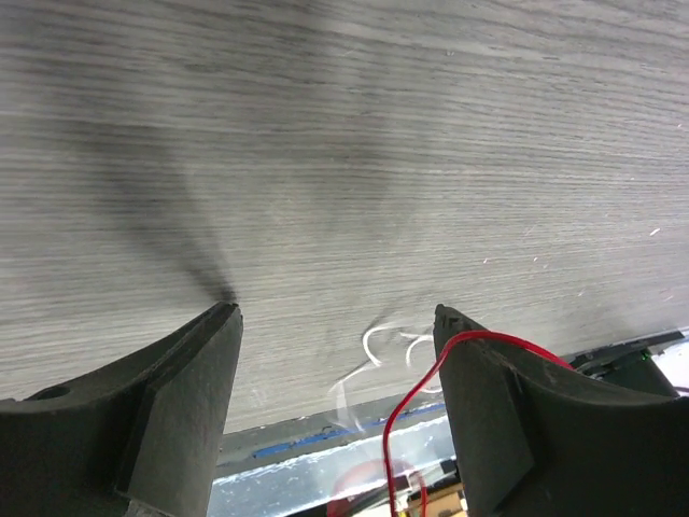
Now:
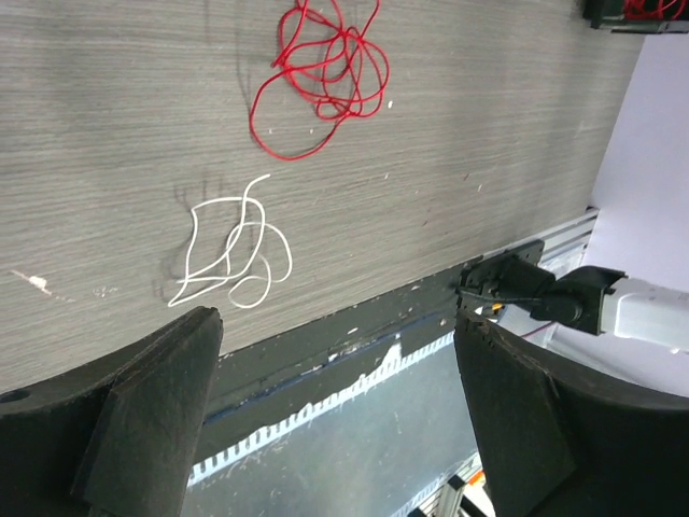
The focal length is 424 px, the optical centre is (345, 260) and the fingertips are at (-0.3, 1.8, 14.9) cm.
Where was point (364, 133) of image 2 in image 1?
[595, 259]
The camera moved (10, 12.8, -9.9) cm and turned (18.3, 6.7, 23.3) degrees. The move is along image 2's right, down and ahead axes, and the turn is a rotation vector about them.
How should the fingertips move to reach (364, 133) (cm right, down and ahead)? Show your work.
In image 1: (595, 259)
Lens distortion: small
With the camera's turn undone = (595, 259) rotated by (-18.3, -6.7, -23.3) degrees = (543, 304)
Shift in x = 543 − 364 = 179 px
Pixels from centre = 543 − 345 = 198 px
Depth = (focal length × move right − pixels from centre × move ahead) ÷ shift = (424 × 10 − 198 × (-9.9)) ÷ 179 = (4240 − (-1960.2)) ÷ 179 = 6200.2 ÷ 179 = 34.6 cm
Right of the camera = (x − centre x) × depth ÷ focal length = (364 − 345) × 34.6 ÷ 424 = 1.6 cm
Down from the camera = (y − centre y) × depth ÷ focal length = (133 − 260) × 34.6 ÷ 424 = -10.4 cm
From the fingertips = (right, down, depth) − fingertips = (1.6, -10.4, 34.6) − (-0.3, 1.8, 14.9) = (1.9, -12.2, 19.7) cm
If I closed now, would that point be between the fingertips? no
